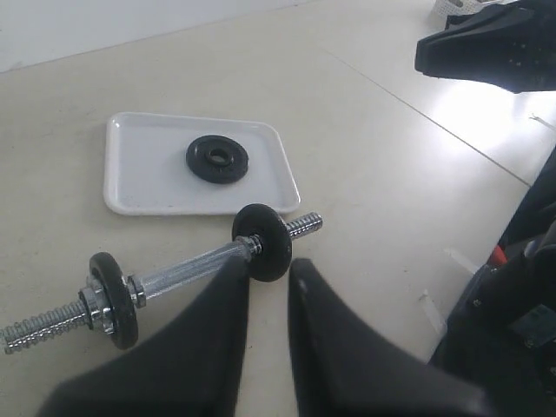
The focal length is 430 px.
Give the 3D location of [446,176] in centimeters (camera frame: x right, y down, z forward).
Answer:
(29.3, -2.1, 73.8)

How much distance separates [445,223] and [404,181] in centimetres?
9.3

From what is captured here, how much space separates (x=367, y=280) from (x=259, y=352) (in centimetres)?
17.4

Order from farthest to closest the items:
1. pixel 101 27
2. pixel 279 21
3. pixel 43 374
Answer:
pixel 279 21
pixel 101 27
pixel 43 374

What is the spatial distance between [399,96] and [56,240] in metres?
0.686

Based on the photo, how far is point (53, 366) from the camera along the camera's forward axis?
403 millimetres

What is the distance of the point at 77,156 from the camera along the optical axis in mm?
577

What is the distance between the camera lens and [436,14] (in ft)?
4.131

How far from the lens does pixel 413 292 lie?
21.87 inches

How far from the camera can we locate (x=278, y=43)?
3.007ft

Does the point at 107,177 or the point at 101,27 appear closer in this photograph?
the point at 107,177

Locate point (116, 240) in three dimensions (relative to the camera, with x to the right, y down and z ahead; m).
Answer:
(-0.188, 0.060, 0.506)

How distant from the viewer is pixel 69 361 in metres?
0.408

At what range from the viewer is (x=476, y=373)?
493mm

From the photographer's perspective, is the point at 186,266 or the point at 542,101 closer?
the point at 186,266

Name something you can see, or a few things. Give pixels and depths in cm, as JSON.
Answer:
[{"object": "plate", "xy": [217, 161], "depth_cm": 62.0}, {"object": "bar", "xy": [182, 272], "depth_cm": 44.0}]

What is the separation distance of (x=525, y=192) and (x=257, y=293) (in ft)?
1.764

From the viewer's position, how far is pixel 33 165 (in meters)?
0.551
